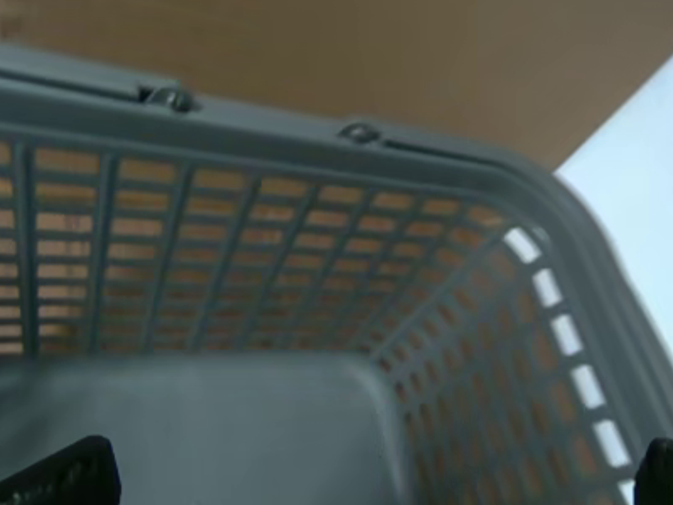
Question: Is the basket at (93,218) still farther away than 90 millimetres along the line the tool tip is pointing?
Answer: yes

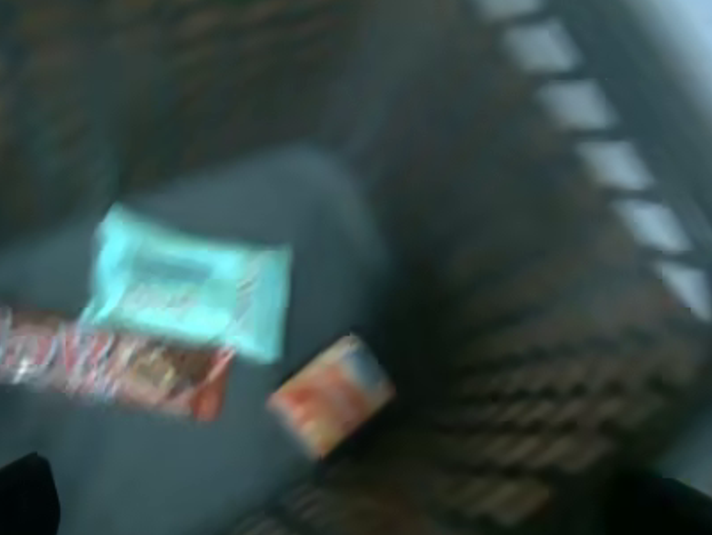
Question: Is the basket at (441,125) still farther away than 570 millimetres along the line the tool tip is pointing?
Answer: no

